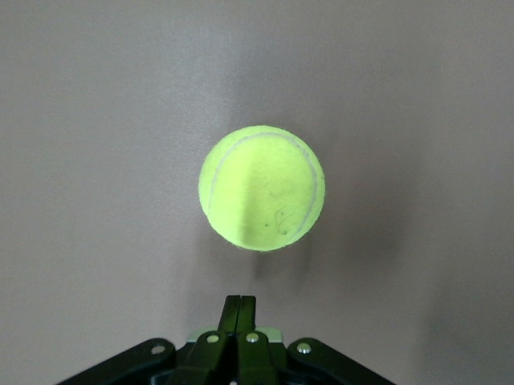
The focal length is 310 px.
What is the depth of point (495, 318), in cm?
20.7
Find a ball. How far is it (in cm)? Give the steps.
Location: (262, 188)
Endpoints: (233, 131), (290, 244)
Apparent size = sqrt((290 - 233)**2 + (244 - 131)**2) = 127 px
Physical size ~ 6.4 cm
Depth = focal length * physical size / apparent size = 310 * 6.4 / 127 = 15.6 cm
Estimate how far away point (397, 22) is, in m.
0.187
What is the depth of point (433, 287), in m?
0.205
